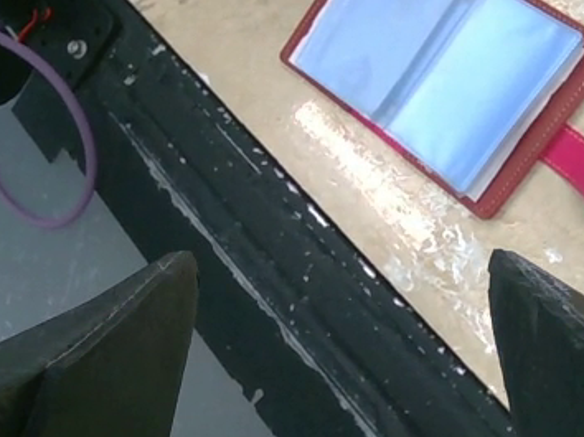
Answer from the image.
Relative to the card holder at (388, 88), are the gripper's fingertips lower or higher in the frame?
Lower.
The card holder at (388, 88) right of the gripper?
Yes.
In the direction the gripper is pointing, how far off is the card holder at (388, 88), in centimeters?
About 18.0 cm.
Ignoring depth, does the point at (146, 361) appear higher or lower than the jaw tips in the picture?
Lower.
